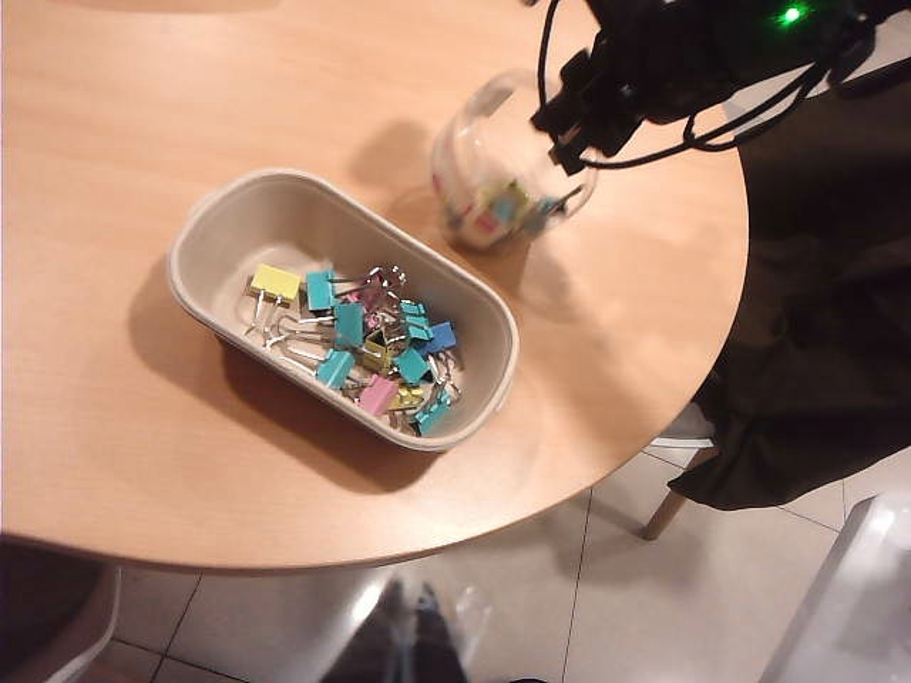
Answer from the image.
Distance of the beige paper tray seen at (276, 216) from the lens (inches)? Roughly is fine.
About 15 in
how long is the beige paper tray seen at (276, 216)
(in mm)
About 189 mm
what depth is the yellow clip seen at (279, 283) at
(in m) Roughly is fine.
About 0.38 m
